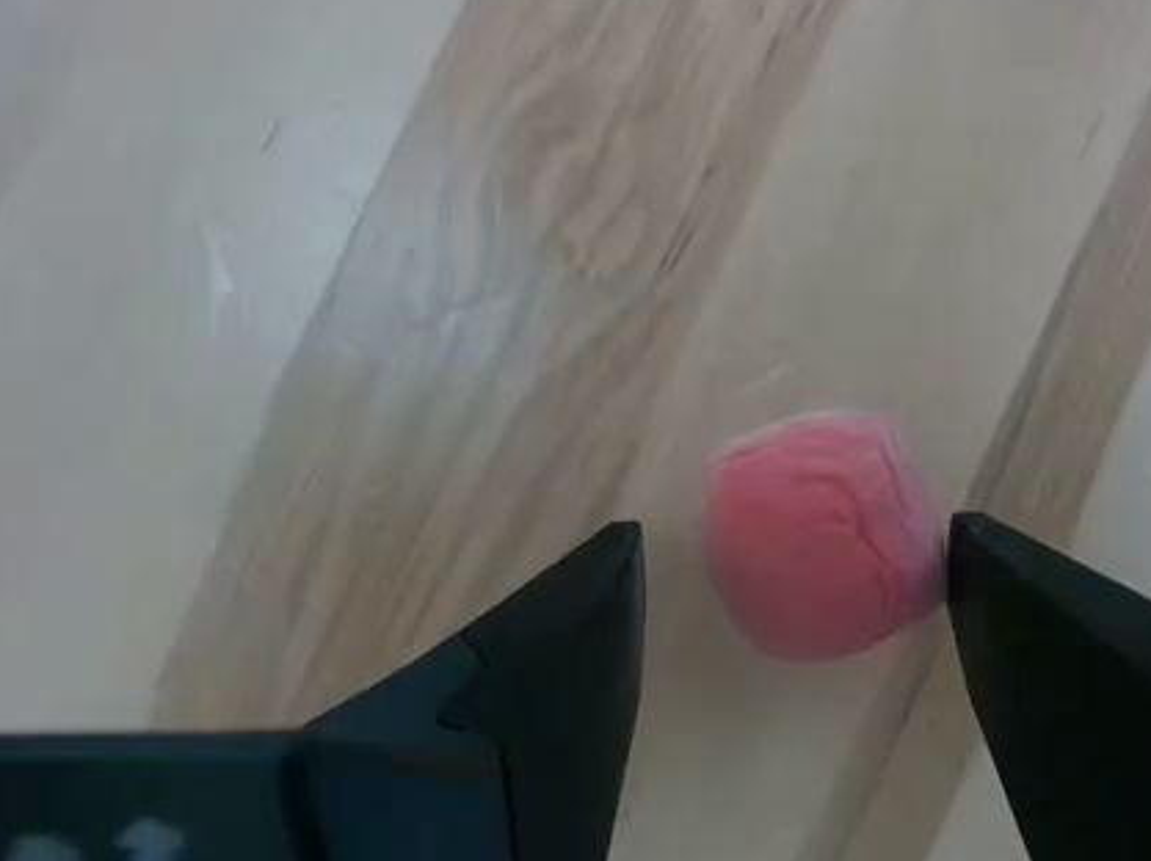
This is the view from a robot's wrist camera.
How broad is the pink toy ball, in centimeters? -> about 3.0 cm
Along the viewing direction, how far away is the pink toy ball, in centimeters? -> about 11.4 cm
